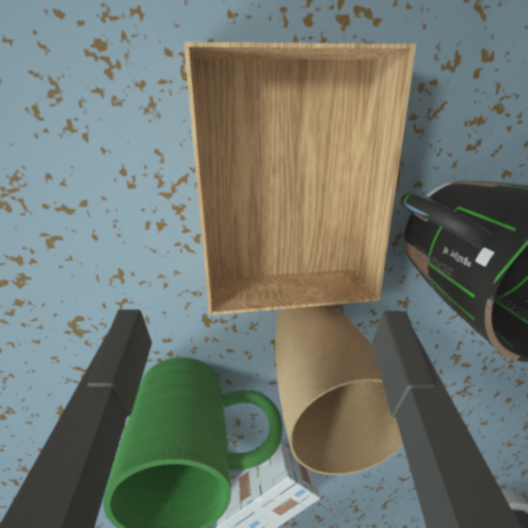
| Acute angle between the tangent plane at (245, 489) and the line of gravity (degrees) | 0 |
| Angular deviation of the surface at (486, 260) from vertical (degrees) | 0 |
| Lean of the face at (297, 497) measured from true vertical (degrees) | 90 |
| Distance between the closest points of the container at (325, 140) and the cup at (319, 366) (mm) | 9 |
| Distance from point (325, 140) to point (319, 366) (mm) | 142 |
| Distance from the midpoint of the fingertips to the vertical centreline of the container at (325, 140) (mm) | 38 |
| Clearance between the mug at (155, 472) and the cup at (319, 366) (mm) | 24 |
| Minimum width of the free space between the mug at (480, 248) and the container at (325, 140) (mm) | 8 |
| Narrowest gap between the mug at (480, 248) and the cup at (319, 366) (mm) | 52 |
